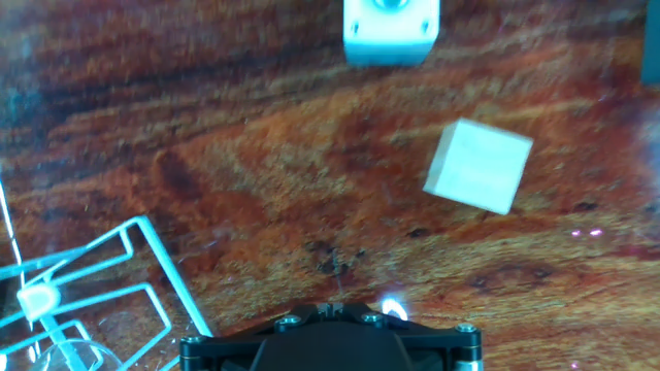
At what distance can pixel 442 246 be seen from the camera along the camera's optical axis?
0.429 metres

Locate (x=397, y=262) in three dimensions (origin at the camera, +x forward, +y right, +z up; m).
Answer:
(0.432, 0.059, -0.065)

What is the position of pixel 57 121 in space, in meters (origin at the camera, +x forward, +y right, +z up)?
(0.444, -0.263, 0.068)

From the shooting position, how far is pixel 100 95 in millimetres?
441

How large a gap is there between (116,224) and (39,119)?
4.88 inches

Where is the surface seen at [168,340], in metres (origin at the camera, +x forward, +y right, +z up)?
(0.449, -0.159, -0.142)

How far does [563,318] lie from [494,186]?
0.525 feet

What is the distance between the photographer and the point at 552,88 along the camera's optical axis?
415 mm

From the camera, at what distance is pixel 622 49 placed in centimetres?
41.0

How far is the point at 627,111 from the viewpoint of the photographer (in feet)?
1.353

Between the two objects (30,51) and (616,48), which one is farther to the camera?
(30,51)

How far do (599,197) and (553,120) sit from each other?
81mm

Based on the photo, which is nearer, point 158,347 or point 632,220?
point 632,220

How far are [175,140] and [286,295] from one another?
0.179m

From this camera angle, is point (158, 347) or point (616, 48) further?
point (158, 347)

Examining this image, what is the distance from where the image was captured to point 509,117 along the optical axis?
16.50 inches

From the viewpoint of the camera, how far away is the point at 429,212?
1.405 ft

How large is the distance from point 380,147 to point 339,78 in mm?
73

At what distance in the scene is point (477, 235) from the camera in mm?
426

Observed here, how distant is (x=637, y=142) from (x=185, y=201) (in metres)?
0.414

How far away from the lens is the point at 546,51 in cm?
41.4
